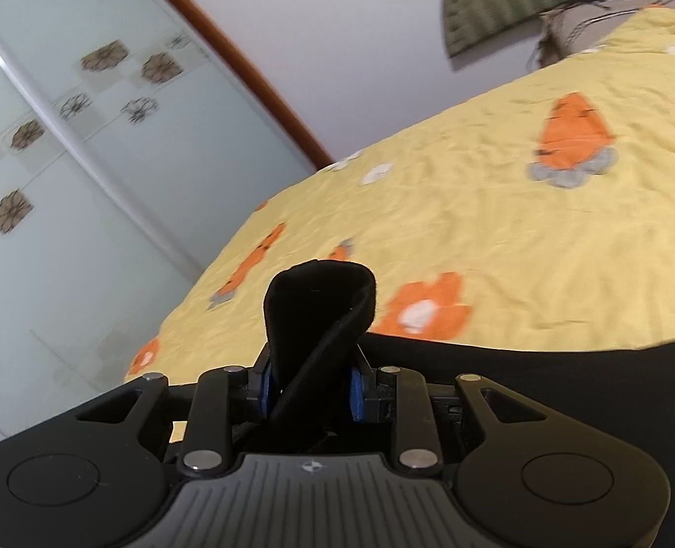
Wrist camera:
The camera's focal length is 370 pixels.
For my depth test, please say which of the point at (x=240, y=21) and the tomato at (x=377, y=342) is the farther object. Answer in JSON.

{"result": null}

Any bedspread in view? Answer in JSON.

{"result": true}

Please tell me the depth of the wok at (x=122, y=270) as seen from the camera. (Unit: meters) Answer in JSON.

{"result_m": null}

Could you estimate how far the point at (x=198, y=104) is from the camera (meters)? Answer in JSON.

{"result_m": 1.240}

